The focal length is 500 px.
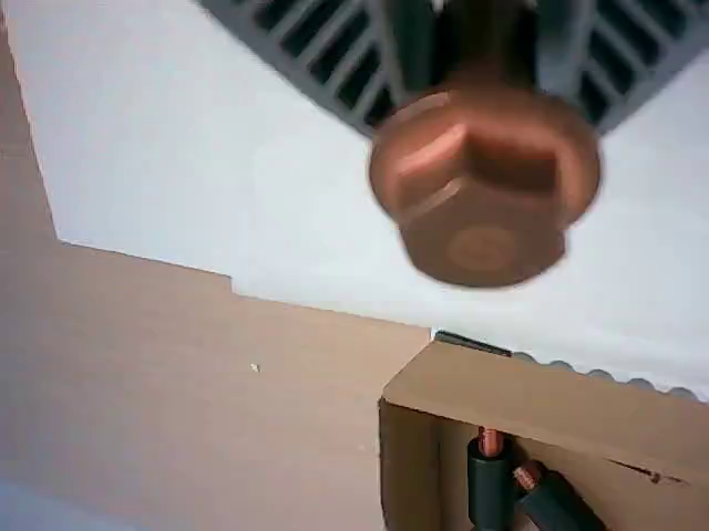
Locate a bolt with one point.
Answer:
[484, 188]

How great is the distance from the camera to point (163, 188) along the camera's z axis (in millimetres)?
329
